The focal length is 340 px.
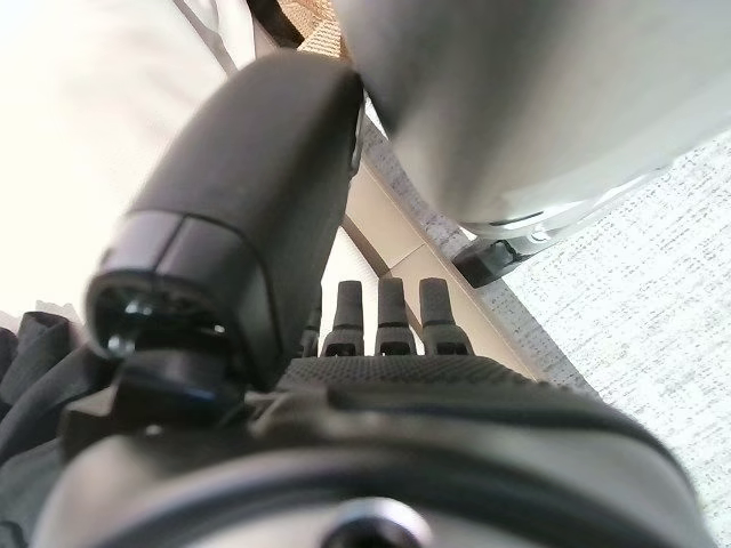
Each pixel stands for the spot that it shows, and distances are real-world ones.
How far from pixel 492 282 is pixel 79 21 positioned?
69.9 cm

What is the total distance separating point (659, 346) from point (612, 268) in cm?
13.1

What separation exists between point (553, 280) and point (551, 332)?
0.276ft

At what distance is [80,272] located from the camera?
0.375 meters

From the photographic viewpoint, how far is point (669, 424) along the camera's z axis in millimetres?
511

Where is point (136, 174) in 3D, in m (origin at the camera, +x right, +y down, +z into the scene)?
(-0.229, -0.112, 0.393)

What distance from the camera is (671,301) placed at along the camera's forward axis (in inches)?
19.33

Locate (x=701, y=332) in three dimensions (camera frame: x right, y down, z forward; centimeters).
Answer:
(51.6, 8.5, 48.2)

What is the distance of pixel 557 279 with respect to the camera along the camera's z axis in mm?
539

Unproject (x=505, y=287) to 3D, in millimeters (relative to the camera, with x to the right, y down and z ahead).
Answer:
(275, 24, 567)

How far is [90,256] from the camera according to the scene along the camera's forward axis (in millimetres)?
373

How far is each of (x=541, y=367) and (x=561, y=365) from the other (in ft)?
0.092

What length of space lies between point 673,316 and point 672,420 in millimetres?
160

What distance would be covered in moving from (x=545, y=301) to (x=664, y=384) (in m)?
0.199

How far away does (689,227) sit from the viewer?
0.475m

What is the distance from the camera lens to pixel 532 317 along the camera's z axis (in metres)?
0.556

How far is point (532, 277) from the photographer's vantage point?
551 millimetres

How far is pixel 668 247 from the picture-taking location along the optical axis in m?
0.486
